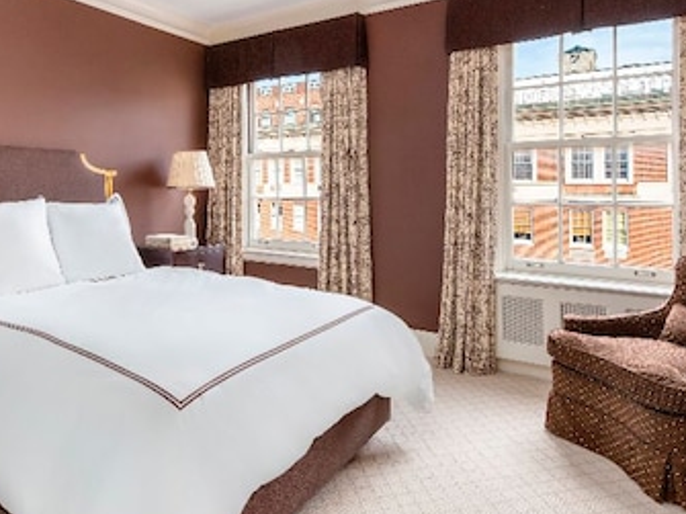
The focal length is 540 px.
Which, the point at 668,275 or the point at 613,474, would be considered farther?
the point at 668,275

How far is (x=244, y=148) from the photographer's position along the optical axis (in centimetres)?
498

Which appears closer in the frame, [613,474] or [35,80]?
[613,474]

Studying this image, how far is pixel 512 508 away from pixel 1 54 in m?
3.77

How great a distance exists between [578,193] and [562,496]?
2090mm

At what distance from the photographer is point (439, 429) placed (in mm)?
3155

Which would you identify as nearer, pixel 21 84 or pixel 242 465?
pixel 242 465

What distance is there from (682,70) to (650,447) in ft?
7.07

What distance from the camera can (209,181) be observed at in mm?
4418

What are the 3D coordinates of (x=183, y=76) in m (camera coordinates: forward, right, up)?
(4.70, -1.50, 1.68)

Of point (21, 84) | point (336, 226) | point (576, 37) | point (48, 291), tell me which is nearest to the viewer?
point (48, 291)

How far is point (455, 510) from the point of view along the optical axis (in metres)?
2.39

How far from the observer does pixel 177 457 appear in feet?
4.83

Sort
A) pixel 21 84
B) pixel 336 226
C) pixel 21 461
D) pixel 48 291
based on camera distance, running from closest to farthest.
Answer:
pixel 21 461, pixel 48 291, pixel 21 84, pixel 336 226

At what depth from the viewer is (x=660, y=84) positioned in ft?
12.1

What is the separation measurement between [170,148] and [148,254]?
1187mm

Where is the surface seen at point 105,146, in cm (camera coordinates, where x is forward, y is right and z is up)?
(398, -191, 88)

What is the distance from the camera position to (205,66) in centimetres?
492

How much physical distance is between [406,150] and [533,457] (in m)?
2.31

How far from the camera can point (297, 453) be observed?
194 centimetres

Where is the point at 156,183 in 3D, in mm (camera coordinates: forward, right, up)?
(4537, -1670, 652)

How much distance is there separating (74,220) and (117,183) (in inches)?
44.7

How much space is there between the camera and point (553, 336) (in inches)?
122
